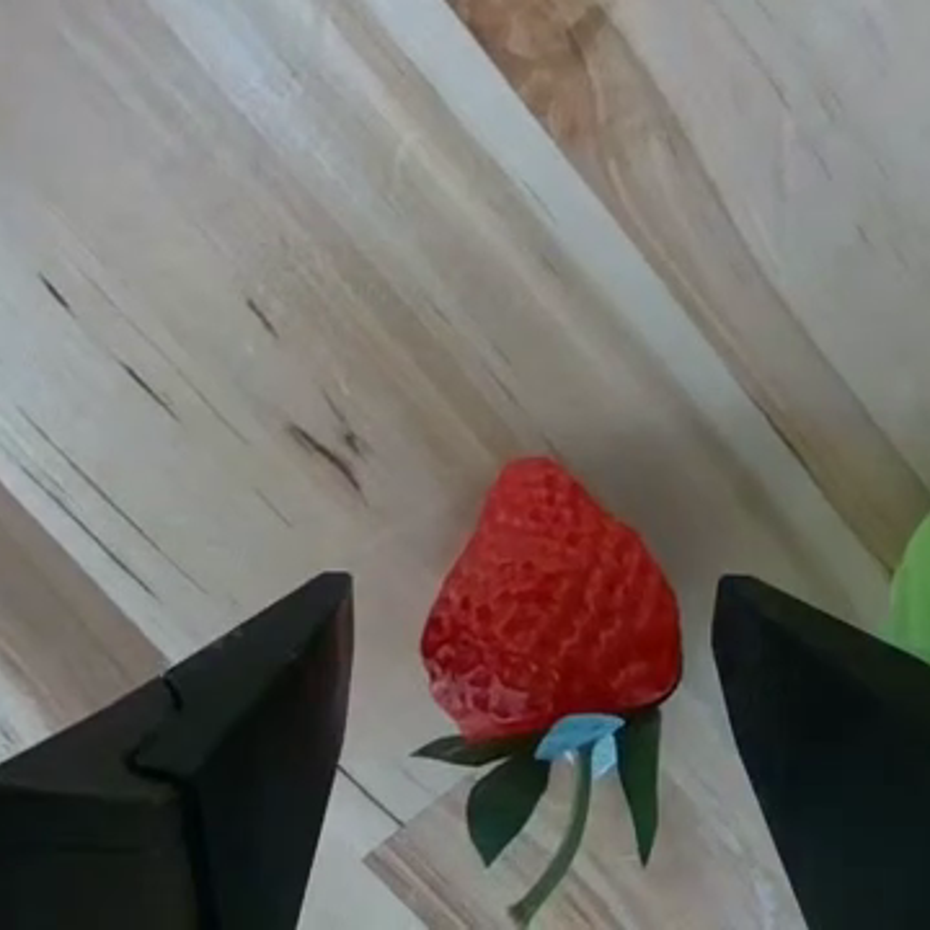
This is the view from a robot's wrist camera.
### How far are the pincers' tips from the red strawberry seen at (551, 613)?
about 0.6 inches

